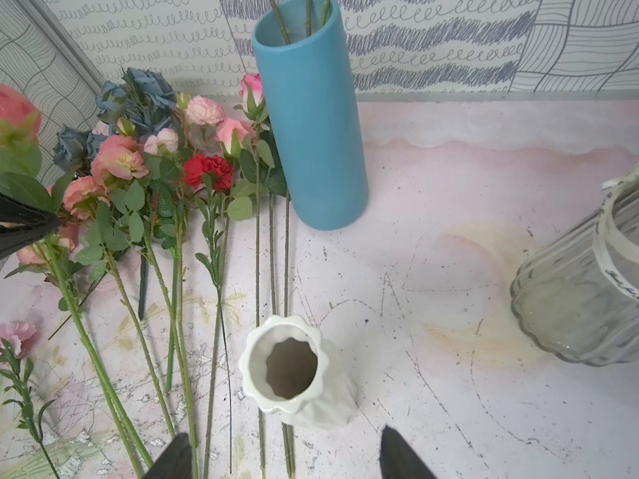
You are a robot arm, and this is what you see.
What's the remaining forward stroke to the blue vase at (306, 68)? 21.7 cm
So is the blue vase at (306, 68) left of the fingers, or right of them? Right
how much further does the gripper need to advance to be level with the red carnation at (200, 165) 38.6 cm
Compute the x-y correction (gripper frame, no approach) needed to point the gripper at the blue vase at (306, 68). Right: 1.6 cm; up: 11.0 cm
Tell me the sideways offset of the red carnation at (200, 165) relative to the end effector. Left: 11.7 cm
